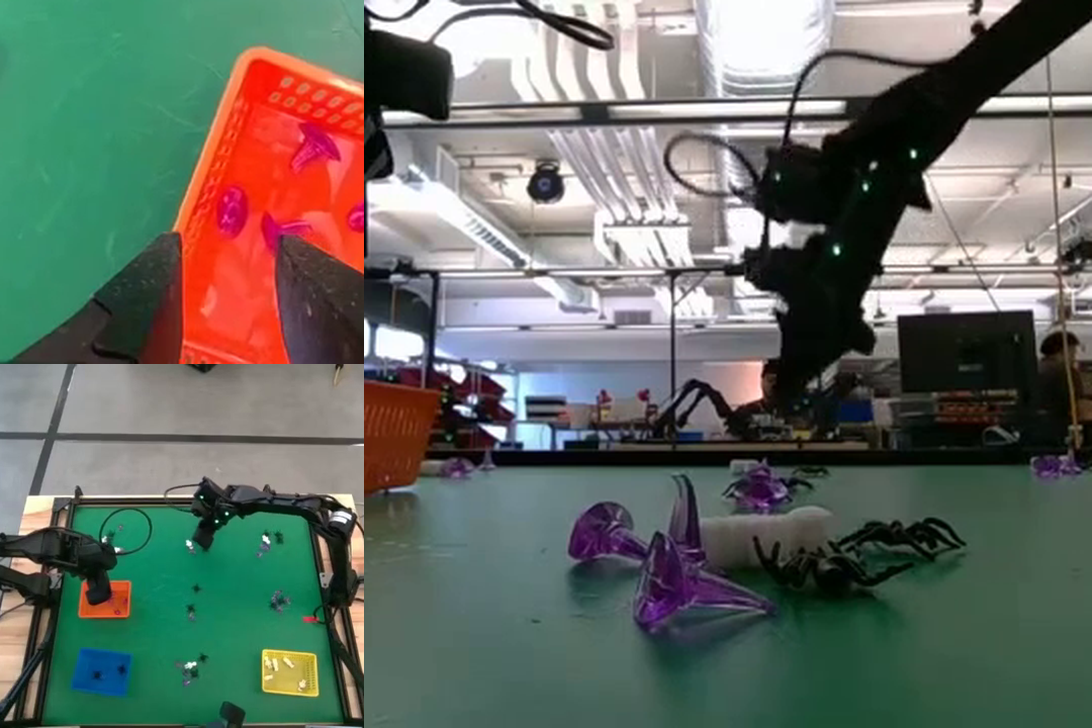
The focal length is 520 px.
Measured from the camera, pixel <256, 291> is 10.0 inches away.
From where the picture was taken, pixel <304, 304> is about 3.4 inches away.
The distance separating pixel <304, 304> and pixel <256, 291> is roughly 6.7 inches.
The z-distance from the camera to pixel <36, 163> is 10.1 inches.
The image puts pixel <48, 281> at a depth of 10.3 inches.
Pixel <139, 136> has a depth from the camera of 9.9 inches.
